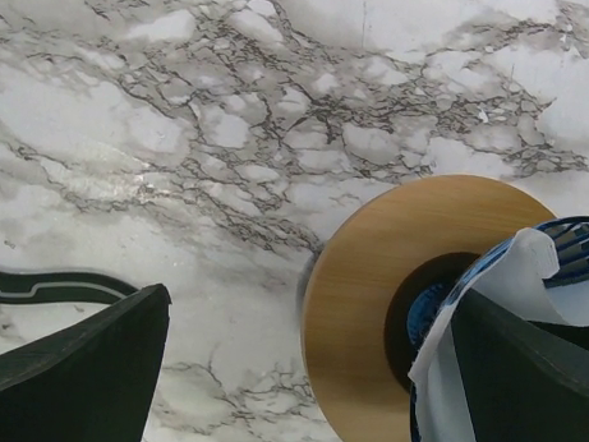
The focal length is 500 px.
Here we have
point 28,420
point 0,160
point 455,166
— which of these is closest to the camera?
point 28,420

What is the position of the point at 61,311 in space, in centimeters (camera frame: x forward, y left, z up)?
(30.5, 13.8, -5.4)

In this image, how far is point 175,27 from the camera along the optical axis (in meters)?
0.32

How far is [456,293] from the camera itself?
14.0 centimetres

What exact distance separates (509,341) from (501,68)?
296mm

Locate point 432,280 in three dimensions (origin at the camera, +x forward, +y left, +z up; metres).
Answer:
(0.184, -0.052, -0.022)

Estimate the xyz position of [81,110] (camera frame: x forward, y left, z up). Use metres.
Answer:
(0.309, 0.127, 0.066)

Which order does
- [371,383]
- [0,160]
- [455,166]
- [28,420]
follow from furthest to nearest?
[455,166]
[0,160]
[371,383]
[28,420]

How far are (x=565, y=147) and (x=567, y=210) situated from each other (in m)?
0.04

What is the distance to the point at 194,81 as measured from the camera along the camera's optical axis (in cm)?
31.7

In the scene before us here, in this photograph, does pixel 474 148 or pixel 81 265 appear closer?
pixel 81 265

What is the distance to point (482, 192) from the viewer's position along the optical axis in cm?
18.8

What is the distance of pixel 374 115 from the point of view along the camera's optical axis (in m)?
0.33

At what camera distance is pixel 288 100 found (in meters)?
0.32

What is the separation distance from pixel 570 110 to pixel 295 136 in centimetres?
20.2

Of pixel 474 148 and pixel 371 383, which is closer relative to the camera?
pixel 371 383

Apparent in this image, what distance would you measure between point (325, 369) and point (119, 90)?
0.22m

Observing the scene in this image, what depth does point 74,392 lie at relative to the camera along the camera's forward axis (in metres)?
0.10

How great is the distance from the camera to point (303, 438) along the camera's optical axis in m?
0.32

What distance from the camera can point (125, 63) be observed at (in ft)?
1.02

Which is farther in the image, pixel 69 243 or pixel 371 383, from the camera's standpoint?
pixel 69 243

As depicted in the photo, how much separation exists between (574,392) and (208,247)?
264 mm

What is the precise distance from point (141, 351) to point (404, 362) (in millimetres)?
98
